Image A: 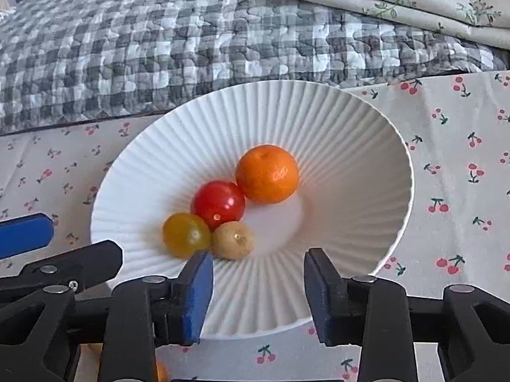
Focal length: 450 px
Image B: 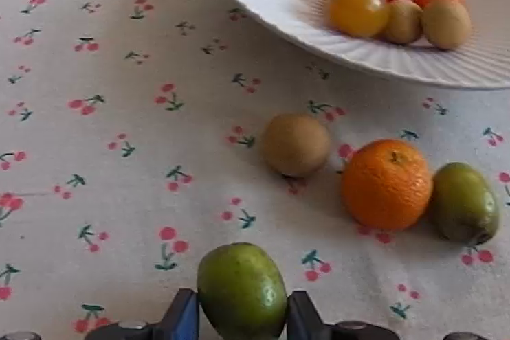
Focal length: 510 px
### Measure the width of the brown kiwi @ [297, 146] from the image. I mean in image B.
Around 1.2 inches across.

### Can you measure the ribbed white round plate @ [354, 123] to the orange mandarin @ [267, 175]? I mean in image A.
It's about 3.0 inches.

